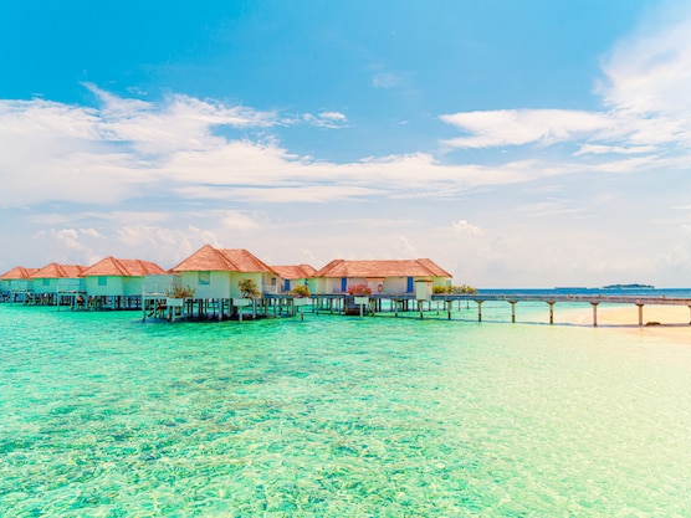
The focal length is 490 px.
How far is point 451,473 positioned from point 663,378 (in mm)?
10108

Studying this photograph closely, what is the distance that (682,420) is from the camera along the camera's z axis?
9.92 meters

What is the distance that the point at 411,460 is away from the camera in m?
7.80

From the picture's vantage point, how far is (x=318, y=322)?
35.0 m

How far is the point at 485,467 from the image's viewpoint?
7.52 m

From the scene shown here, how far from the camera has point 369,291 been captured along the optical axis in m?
39.7

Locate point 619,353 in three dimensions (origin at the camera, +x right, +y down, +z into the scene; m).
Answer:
(10.56, 3.65, 19.09)

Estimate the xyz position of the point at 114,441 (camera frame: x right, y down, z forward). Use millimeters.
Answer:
(-4042, 3208, 8563)

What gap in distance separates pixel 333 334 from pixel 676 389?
16.5 meters

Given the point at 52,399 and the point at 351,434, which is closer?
the point at 351,434

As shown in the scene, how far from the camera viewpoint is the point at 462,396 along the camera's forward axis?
11957 mm

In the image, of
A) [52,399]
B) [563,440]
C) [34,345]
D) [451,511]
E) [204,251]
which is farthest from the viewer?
[204,251]

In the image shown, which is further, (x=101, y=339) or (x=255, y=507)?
(x=101, y=339)

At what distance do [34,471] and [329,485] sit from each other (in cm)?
447

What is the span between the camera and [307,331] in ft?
93.6

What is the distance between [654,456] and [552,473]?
81.0 inches

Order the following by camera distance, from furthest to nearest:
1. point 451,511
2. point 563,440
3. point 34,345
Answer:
1. point 34,345
2. point 563,440
3. point 451,511

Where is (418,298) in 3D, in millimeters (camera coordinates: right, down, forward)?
(5271, 2915, 35788)

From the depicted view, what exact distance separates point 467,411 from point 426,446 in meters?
2.49

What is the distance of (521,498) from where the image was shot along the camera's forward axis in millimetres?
6489

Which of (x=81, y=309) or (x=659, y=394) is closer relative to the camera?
(x=659, y=394)

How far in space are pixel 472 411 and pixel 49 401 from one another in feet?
31.9

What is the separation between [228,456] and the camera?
793cm
